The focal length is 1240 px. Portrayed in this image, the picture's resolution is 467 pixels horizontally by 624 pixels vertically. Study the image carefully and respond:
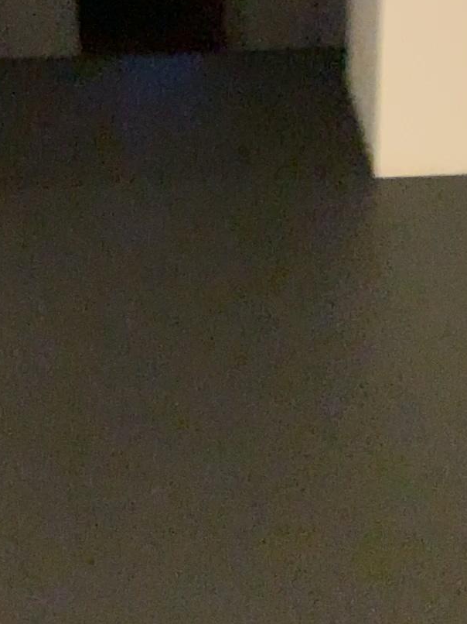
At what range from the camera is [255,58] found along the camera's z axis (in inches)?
143

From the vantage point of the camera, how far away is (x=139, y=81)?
350 cm

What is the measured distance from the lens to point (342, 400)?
88.0 inches

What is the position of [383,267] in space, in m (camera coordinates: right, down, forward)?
(0.31, -0.09, 2.60)

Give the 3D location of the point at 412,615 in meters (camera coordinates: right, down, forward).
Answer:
(0.25, 0.42, 1.82)

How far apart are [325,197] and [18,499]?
3.74 ft

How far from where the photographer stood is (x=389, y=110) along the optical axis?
2863mm

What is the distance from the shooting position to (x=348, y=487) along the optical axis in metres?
2.04

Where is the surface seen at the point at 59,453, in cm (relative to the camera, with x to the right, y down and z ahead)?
(-30, 24, 213)

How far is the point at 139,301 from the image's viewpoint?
2514mm

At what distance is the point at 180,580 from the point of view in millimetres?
1882

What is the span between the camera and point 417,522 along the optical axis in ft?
6.47

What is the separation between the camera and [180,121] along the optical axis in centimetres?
323
